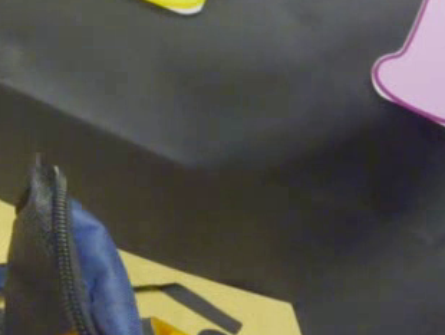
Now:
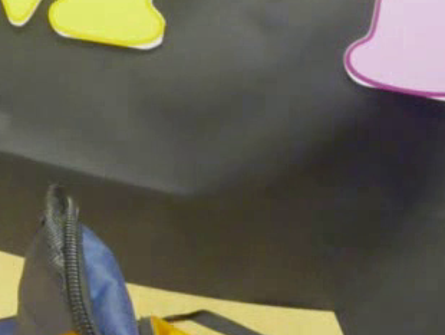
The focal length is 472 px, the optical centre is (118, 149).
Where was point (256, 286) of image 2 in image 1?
[226, 267]
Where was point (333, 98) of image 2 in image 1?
[351, 102]
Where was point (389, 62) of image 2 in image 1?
[411, 81]
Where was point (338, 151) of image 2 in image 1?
[339, 152]
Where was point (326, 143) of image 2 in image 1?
[331, 142]
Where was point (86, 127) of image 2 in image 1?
[100, 80]
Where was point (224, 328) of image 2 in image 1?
[193, 304]
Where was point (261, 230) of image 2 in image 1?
[246, 213]
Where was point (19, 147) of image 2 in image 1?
[23, 88]
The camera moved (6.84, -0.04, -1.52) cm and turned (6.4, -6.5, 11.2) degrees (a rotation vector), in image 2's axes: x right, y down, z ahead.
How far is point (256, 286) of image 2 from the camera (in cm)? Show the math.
Same point in image 1: (226, 267)
Lens distortion: too large to triangulate
Estimated depth ≈ 59.6 cm
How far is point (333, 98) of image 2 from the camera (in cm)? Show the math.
Same point in image 1: (351, 102)
Lens distortion: too large to triangulate
Estimated depth ≈ 47.6 cm
